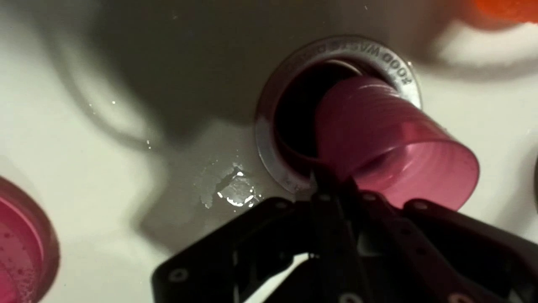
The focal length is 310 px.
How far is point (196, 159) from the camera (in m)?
0.198
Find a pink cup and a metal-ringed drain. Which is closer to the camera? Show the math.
Pink cup: at (383, 144), depth ≈ 13.6 cm
Metal-ringed drain: at (354, 53), depth ≈ 18.6 cm
Comparison: 13.6 < 18.6
Answer: pink cup
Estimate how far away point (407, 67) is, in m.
0.192
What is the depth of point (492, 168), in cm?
22.5
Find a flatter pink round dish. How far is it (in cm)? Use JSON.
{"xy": [28, 243], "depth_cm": 18.1}
